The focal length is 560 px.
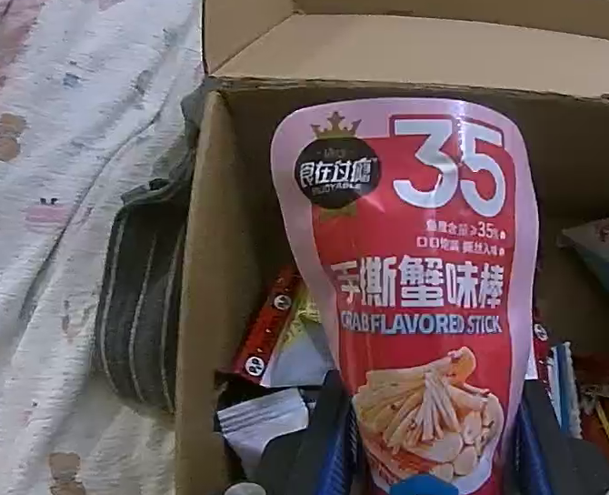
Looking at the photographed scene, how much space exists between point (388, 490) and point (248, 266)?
0.121 metres

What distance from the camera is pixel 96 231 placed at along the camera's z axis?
0.302 meters

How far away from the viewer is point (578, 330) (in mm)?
226

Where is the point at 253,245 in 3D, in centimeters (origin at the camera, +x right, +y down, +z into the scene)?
(-1.9, -0.1, 20.6)

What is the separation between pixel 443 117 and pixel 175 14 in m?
0.336

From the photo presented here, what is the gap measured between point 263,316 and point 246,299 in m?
0.014

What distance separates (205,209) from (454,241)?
0.280 feet

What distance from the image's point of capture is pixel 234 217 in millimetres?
184

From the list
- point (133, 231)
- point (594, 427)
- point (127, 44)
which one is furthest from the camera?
point (127, 44)

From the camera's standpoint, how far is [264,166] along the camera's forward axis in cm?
19.6

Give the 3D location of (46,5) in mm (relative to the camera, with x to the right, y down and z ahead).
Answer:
(-176, -153, 316)

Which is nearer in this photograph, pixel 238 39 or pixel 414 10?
pixel 238 39

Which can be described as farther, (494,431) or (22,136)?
(22,136)

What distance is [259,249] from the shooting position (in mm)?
215

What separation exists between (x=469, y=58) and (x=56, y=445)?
25.3cm

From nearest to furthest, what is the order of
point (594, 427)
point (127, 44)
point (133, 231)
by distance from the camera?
point (594, 427) → point (133, 231) → point (127, 44)

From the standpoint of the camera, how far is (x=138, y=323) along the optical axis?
24.2 cm

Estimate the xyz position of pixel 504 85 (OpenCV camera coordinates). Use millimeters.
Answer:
(60, -50, 158)

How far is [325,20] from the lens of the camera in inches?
11.17

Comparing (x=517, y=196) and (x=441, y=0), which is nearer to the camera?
(x=517, y=196)

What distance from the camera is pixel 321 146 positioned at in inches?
3.97

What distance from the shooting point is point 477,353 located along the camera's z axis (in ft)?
0.295

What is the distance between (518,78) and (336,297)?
113 mm
